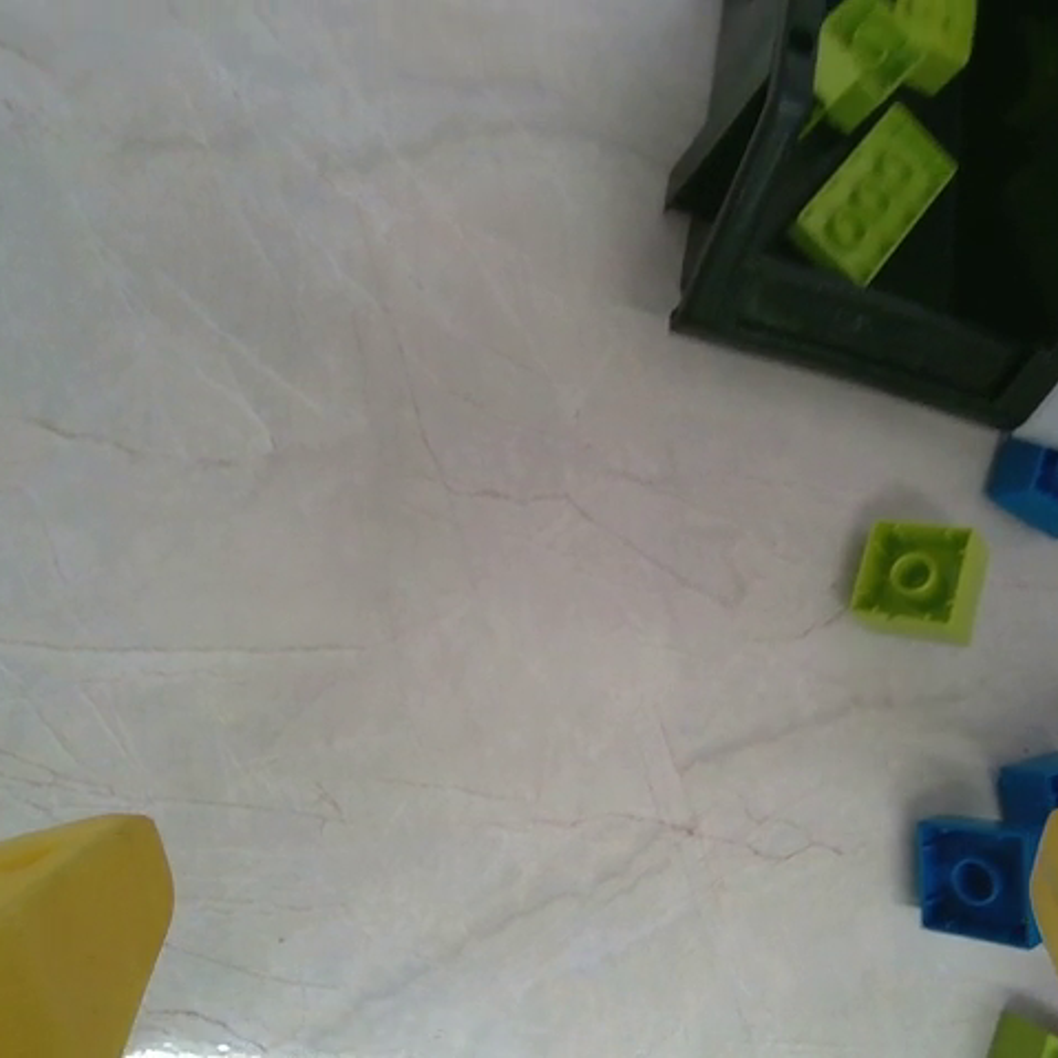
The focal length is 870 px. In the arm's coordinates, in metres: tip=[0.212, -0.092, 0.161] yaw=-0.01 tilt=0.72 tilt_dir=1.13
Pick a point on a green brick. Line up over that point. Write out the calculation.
Green brick: at (919, 577)
Going straight down, the gripper lands at: (407, 763)
Gap right in the image: about 0.150 m
Gap up in the image: about 0.052 m
Image right, in the arm's axes = (cos(yaw), sin(yaw)) = (cos(-0.01), sin(-0.01)) = (1.000, -0.010)
Image up, in the arm's axes = (-sin(yaw), cos(yaw)) = (0.010, 1.000)
Move = gap right * image right + gap up * image up = 0.150 * (1.000, -0.010) + 0.052 * (0.010, 1.000) = (0.151, 0.050) m
Goal = tip + move = (0.212, -0.092) + (0.151, 0.050) = (0.363, -0.042) m
Length of the move = sqrt(0.151^2 + 0.050^2) = 0.159 m
Already lined up (within 0.02 m)? 0.159 >= 0.02, so no
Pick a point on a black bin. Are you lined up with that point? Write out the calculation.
Black bin: at (937, 219)
Going straight down, the gripper lands at: (407, 763)
Gap right in the image: about 0.180 m
Gap up in the image: about 0.183 m
Image right, in the arm's axes = (cos(yaw), sin(yaw)) = (cos(-0.01), sin(-0.01)) = (1.000, -0.010)
Image up, in the arm's axes = (-sin(yaw), cos(yaw)) = (0.010, 1.000)
Move = gap right * image right + gap up * image up = 0.180 * (1.000, -0.010) + 0.183 * (0.010, 1.000) = (0.182, 0.181) m
Goal = tip + move = (0.212, -0.092) + (0.182, 0.181) = (0.394, 0.089) m
Length of the move = sqrt(0.182^2 + 0.181^2) = 0.257 m
Lined up (within 0.02 m)? 0.257 >= 0.02, so no
